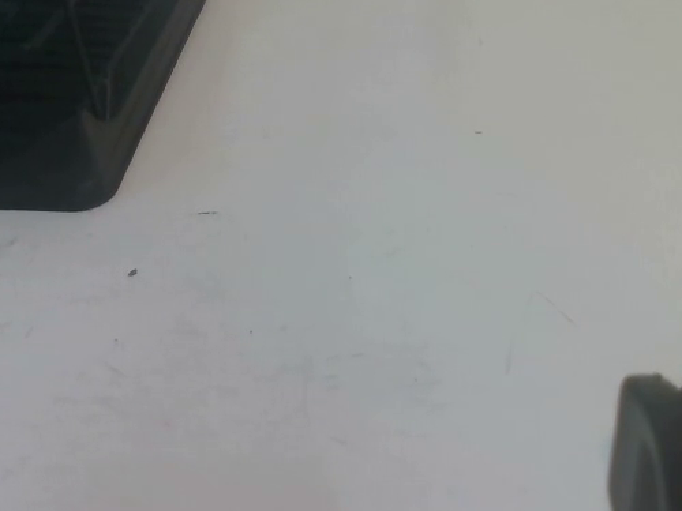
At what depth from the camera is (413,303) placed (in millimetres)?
314

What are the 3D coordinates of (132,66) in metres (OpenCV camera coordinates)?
(-0.096, -0.088, 0.389)

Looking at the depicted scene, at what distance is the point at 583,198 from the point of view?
1.186 feet

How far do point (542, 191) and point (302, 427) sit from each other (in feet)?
0.536

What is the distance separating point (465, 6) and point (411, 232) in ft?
0.742

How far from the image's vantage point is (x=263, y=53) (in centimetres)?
47.5

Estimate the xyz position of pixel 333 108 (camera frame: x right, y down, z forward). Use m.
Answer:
(-0.004, -0.076, 0.427)

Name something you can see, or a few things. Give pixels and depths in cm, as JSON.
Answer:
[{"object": "rack", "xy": [56, 145], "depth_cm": 35.0}]

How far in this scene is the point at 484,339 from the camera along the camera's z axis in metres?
0.298

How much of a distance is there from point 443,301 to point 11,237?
18.5 centimetres

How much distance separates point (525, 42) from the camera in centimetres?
47.5

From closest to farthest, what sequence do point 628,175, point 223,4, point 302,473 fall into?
point 302,473 < point 628,175 < point 223,4

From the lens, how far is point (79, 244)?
35.0 cm

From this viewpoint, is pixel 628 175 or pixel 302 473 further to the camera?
pixel 628 175

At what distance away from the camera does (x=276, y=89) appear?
1.458 ft

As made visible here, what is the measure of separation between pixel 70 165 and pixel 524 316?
0.199m

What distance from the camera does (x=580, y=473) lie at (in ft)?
0.831

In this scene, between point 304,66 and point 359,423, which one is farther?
point 304,66
